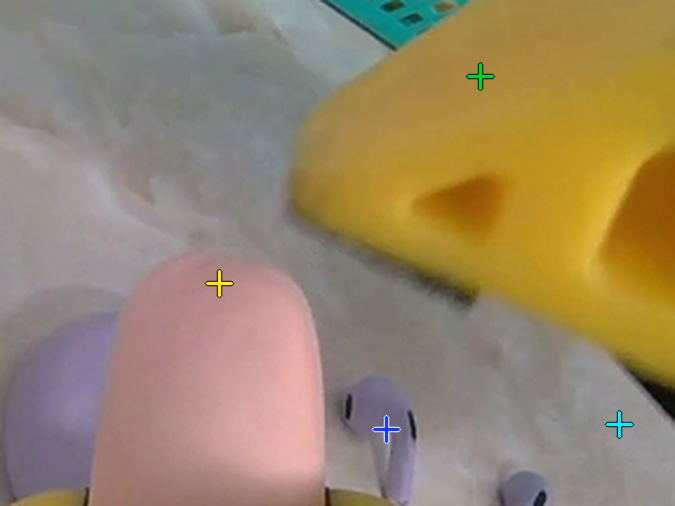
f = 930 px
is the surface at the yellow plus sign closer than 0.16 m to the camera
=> yes
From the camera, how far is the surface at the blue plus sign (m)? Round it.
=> 0.25 m
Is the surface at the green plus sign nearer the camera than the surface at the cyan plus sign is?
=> yes
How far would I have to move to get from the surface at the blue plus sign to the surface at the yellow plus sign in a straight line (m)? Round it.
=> 0.17 m
